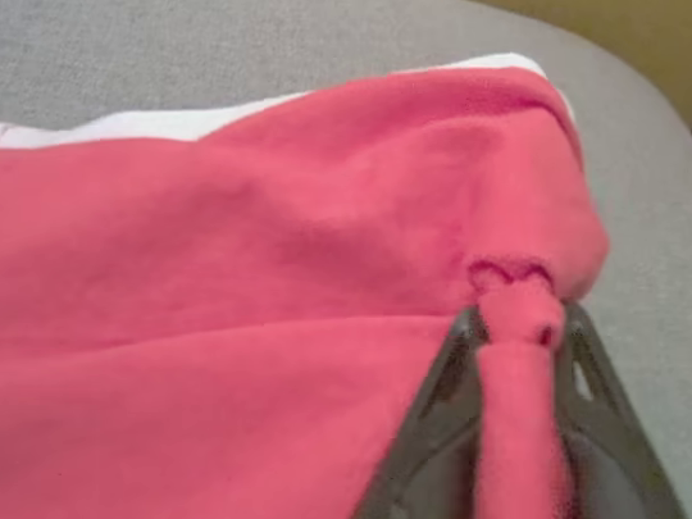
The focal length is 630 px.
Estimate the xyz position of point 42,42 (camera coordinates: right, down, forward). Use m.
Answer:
(-0.108, -0.079, 0.266)

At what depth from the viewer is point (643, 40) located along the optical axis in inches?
16.76

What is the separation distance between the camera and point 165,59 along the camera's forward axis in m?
0.272

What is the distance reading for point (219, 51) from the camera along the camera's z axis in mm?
283

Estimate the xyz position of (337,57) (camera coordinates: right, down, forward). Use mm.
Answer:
(-3, -92, 300)

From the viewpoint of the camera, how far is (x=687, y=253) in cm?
26.9

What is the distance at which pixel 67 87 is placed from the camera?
25.0cm

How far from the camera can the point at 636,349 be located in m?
0.221

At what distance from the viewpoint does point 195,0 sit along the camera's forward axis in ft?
1.006

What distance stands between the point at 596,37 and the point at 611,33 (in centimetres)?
1.2

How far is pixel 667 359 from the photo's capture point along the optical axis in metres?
0.222

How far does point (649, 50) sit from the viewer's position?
0.433 metres

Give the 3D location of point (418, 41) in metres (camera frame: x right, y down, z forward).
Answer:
(0.036, -0.110, 0.323)
